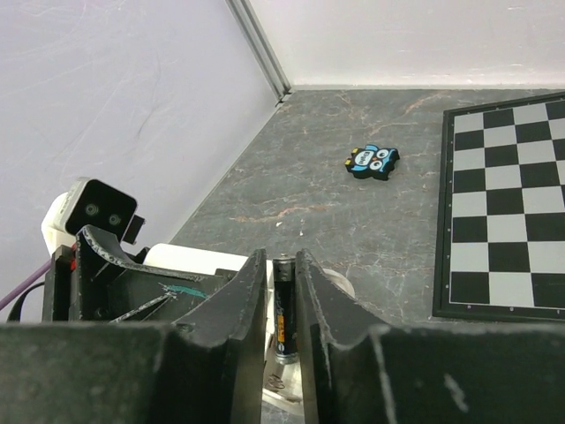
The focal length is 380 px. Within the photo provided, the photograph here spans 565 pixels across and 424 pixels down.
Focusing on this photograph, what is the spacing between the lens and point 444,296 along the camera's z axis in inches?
14.97

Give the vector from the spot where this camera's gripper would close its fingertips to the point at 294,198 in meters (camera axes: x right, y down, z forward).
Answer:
(0.019, -0.039, 0.449)

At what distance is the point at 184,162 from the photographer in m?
0.739

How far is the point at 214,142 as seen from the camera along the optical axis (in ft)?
2.572

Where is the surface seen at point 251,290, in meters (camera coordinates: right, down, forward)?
(-0.008, 0.021, 0.101)

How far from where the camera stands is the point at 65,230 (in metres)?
0.248

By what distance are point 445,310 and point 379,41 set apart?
47.7 cm

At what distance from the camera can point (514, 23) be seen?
1.674 feet

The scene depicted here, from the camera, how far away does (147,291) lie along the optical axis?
0.194 metres

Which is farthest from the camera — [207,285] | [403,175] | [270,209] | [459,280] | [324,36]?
[324,36]

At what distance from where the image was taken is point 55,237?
24.4cm

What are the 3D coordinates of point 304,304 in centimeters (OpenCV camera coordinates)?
(0.5, 2.3, 9.3)

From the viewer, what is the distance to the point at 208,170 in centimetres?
78.5

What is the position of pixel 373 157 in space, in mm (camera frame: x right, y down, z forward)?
(132, -79, 552)

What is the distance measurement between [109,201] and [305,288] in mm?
210

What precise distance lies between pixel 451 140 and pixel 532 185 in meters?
0.126

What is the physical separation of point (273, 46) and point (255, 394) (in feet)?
2.671

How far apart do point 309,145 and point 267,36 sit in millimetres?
284

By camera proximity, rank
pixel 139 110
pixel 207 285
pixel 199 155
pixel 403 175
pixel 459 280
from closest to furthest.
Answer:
1. pixel 207 285
2. pixel 459 280
3. pixel 403 175
4. pixel 139 110
5. pixel 199 155

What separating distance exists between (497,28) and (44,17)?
0.630m

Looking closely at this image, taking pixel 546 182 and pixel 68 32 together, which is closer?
pixel 546 182

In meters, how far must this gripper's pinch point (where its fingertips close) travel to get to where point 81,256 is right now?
0.132

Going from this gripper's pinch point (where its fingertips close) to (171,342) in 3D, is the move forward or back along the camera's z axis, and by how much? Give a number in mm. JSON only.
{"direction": "back", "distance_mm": 113}

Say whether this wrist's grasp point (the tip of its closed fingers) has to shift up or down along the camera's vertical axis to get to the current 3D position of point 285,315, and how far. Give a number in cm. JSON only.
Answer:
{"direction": "down", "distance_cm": 1.9}

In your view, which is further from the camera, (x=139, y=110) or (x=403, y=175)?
(x=139, y=110)

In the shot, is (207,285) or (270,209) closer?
(207,285)

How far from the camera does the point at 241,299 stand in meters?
0.094
